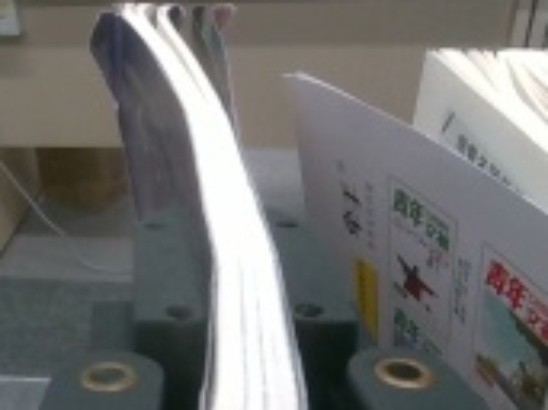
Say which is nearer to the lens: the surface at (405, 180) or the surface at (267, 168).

the surface at (405, 180)

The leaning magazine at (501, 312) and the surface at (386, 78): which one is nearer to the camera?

the leaning magazine at (501, 312)

